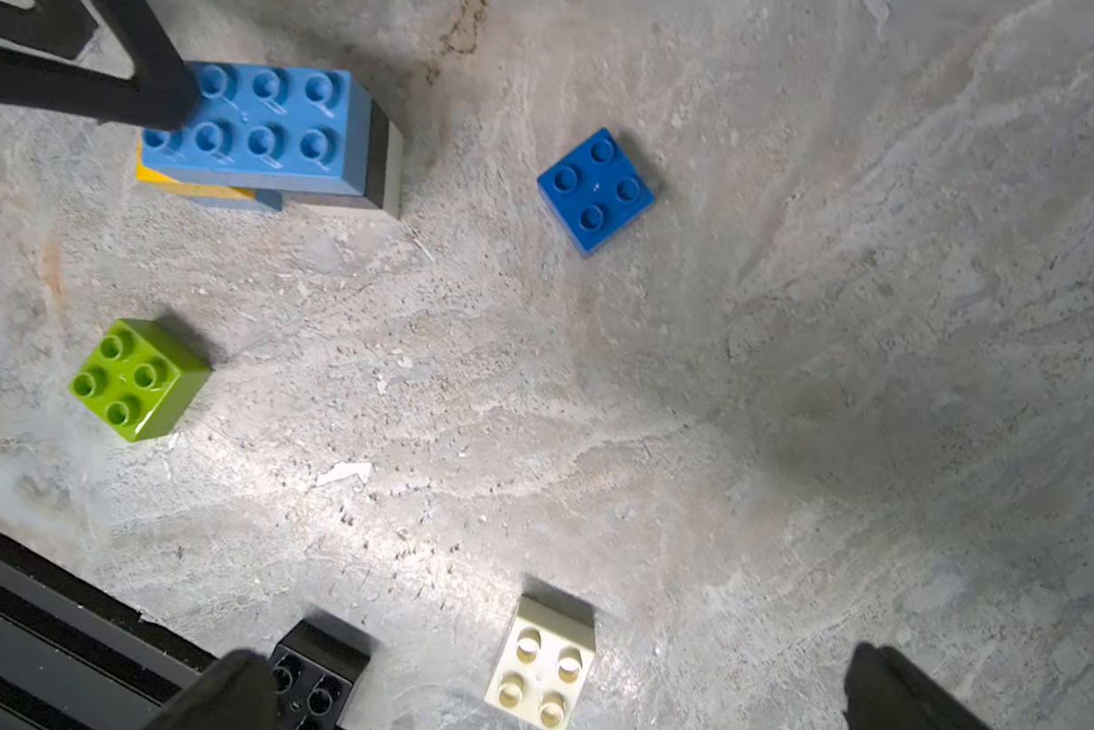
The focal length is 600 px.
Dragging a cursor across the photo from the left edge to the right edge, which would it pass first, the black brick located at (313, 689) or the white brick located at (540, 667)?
the black brick
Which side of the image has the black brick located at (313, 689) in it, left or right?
left
